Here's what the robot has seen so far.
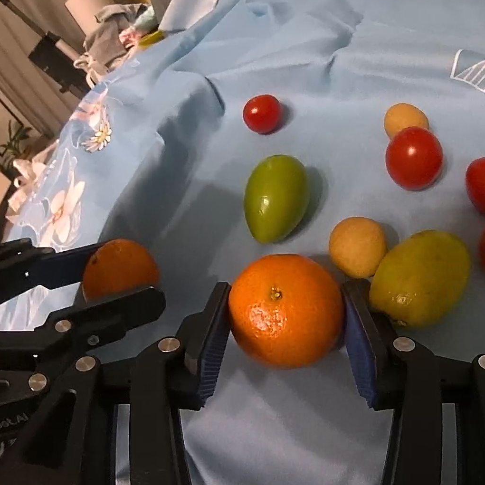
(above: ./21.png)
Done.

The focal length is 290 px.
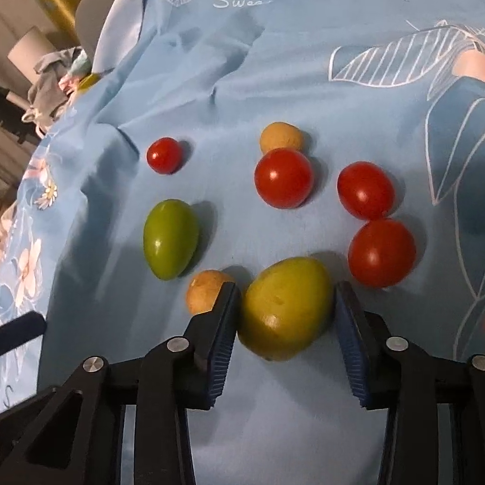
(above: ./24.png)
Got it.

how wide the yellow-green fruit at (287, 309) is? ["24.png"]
0.035 m
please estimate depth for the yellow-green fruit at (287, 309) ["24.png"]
0.102 m
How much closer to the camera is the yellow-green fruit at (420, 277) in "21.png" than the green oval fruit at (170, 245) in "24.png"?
0.055 m
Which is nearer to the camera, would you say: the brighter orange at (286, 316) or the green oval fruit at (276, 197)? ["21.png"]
The brighter orange
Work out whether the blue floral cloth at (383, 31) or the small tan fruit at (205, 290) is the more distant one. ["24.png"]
The blue floral cloth
